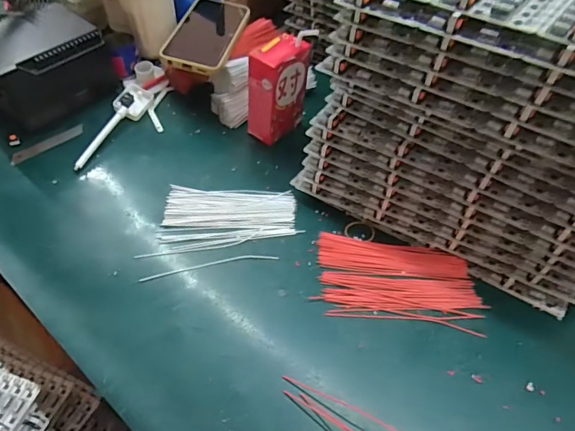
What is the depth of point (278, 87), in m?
0.467
